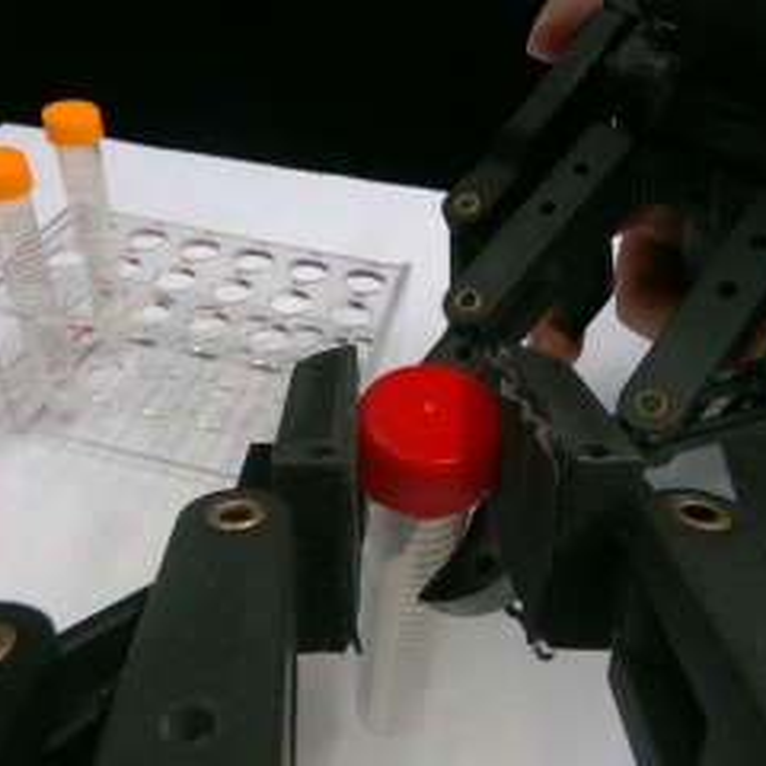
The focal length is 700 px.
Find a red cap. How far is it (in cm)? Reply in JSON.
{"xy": [429, 429], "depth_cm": 10.0}
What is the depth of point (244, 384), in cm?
26.9
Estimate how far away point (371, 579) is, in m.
0.123
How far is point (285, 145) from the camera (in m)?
1.047
